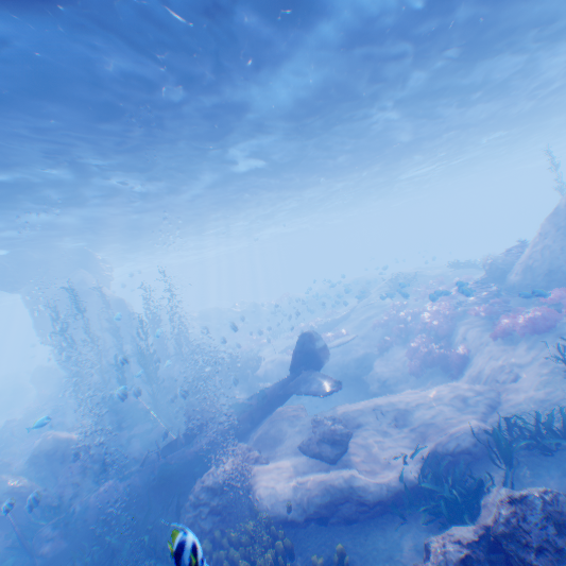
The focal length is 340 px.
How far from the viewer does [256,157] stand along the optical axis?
19.3 meters

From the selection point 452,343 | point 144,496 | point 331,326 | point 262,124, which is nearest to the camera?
point 144,496

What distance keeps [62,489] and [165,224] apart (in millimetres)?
21707

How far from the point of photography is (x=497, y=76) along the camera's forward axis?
16.6 meters

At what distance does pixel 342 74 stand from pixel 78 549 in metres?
17.4

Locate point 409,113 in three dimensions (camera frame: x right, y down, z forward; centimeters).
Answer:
(696, -933, 1843)

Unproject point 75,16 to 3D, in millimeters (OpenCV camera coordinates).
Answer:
(-4504, -5813, 7512)

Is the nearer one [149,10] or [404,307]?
[149,10]

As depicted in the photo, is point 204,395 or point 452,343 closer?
point 204,395

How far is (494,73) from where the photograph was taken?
16064 mm

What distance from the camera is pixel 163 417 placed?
1804 cm

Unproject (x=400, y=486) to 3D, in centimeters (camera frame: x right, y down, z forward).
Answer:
(287, 494, 818)

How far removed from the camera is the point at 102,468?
14114 millimetres

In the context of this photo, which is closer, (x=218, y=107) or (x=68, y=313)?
(x=218, y=107)

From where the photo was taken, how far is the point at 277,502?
8.67 m

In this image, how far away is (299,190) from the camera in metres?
30.9

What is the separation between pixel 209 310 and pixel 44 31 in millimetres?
31589

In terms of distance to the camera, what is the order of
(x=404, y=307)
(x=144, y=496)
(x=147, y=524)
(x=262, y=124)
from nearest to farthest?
(x=147, y=524) < (x=144, y=496) < (x=262, y=124) < (x=404, y=307)

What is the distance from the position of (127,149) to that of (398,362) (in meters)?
17.2

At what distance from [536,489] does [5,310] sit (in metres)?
93.9

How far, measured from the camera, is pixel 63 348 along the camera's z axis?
71.5ft

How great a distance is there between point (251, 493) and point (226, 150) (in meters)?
14.8

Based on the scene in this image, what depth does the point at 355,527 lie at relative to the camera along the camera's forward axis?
7.95 metres
